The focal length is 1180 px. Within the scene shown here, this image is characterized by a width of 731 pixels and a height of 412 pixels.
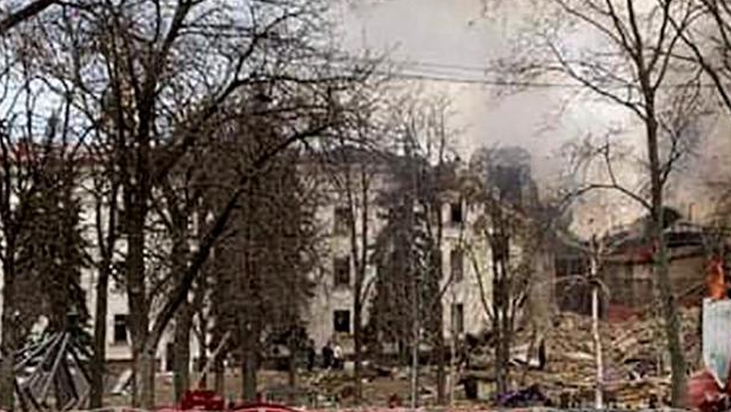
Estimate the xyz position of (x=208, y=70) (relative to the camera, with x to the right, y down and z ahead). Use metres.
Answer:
(-3.16, -2.74, 24.14)

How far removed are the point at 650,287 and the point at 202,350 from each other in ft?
68.9

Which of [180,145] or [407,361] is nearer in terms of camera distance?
[180,145]

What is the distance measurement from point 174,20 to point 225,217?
4.39 m

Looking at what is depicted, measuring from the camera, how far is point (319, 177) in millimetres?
28378

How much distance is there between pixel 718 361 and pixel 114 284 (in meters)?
20.0

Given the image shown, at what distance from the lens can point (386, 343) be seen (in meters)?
69.4

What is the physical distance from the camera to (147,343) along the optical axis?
87.5 feet

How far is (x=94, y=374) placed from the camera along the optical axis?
1174 inches

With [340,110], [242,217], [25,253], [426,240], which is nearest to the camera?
[340,110]

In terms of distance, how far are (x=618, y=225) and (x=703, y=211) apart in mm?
12572

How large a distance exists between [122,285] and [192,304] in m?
2.15

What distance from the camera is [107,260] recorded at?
30129 mm

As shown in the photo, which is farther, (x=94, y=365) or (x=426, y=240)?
(x=426, y=240)

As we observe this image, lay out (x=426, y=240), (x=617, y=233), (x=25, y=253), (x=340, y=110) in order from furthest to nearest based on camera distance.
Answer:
1. (x=426, y=240)
2. (x=617, y=233)
3. (x=25, y=253)
4. (x=340, y=110)

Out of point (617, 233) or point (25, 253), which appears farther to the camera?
point (617, 233)

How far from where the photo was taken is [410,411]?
19108 mm

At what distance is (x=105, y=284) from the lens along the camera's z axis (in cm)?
3033

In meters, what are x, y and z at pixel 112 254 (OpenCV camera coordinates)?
(-6.74, 1.30, 31.75)

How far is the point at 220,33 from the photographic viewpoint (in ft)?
72.9

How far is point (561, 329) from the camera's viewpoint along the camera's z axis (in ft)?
204

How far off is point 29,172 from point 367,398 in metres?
26.8

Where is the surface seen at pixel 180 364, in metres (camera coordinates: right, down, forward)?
(-5.55, 4.75, 35.61)
